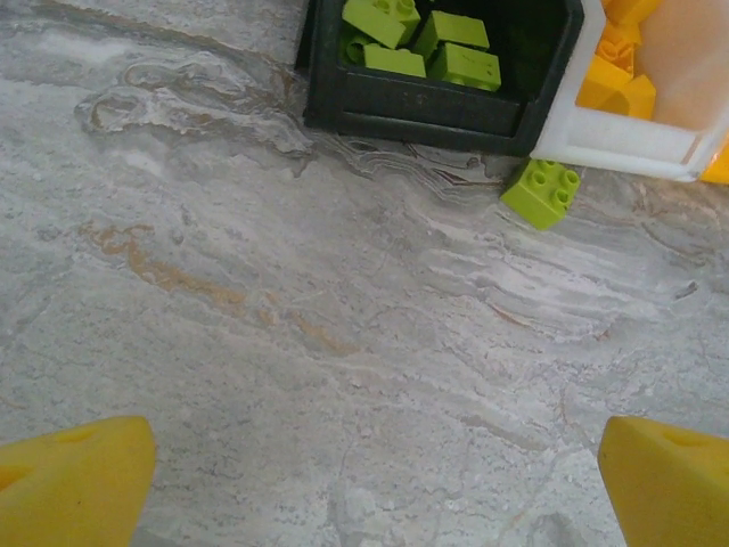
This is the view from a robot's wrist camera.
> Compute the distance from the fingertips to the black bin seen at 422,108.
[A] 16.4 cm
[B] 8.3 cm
[A]
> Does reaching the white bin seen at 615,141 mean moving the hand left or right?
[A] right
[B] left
[A]
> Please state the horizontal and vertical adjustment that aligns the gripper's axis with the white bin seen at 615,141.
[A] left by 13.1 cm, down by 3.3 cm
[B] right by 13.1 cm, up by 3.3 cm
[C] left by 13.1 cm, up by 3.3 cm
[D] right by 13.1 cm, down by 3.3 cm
[B]
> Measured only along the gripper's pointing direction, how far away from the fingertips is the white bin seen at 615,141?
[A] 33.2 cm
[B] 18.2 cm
[B]
